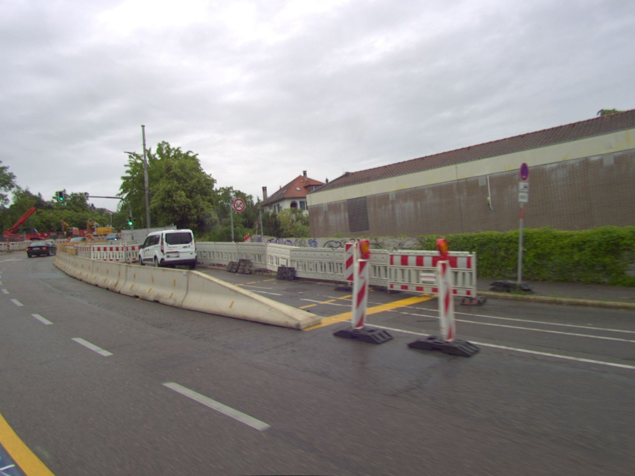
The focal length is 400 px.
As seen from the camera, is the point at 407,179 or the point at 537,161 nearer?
the point at 537,161

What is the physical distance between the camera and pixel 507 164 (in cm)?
1987

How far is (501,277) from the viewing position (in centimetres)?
1155

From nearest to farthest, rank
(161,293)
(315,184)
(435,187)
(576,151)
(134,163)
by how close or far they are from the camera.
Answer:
(161,293) → (576,151) → (435,187) → (134,163) → (315,184)

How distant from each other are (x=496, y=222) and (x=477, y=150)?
6.21 m

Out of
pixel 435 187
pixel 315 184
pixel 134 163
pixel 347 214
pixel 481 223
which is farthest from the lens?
pixel 315 184

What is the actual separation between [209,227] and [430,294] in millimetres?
26179

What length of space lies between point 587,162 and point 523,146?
3725mm

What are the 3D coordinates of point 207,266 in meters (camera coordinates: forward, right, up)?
(19.02, -5.38, -1.37)

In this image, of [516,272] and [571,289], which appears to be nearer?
[571,289]

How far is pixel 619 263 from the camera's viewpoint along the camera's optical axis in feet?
32.6

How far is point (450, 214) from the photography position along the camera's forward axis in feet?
71.2

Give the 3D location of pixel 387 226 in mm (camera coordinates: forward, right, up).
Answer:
(23990, 4151, 680)

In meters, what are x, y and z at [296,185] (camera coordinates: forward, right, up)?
(68.39, -3.76, 8.80)

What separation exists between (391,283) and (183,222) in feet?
92.8

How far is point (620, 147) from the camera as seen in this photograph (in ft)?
56.8

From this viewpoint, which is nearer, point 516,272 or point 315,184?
point 516,272

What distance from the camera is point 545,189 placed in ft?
62.4

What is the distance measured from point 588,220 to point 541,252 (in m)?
9.38

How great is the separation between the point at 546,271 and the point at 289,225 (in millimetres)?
43142

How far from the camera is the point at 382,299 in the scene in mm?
10394

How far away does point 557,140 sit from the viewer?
1982 cm

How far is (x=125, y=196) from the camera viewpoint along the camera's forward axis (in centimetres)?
4668
